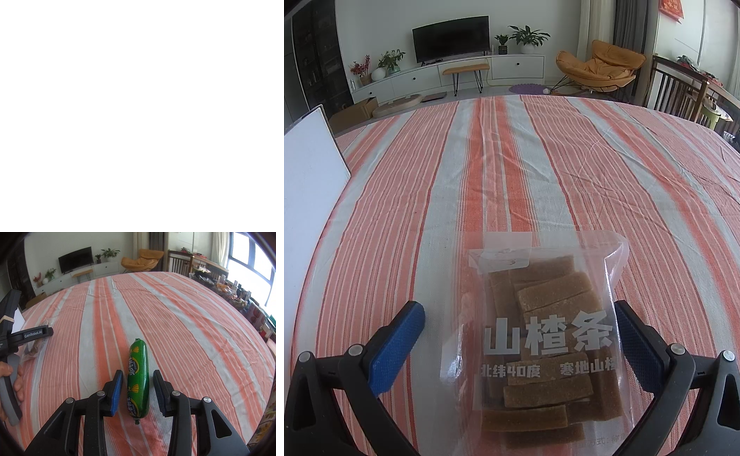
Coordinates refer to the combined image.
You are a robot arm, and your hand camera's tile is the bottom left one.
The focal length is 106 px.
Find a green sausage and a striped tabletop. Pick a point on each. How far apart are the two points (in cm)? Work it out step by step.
Green sausage: pixel (138, 378), depth ≈ 9.9 cm
Striped tabletop: pixel (190, 335), depth ≈ 16.9 cm
Offset in the image plane ≈ 10.4 cm
Depth offset = 16.9 − 9.9 = 7.0 cm
Straight-line distance = √(offset in the image plane² + depth offset²) = √(10.4² + 7.0²) = 12.5 cm
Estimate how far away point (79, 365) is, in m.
0.136
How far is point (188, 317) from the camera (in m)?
0.204
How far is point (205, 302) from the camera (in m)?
0.257
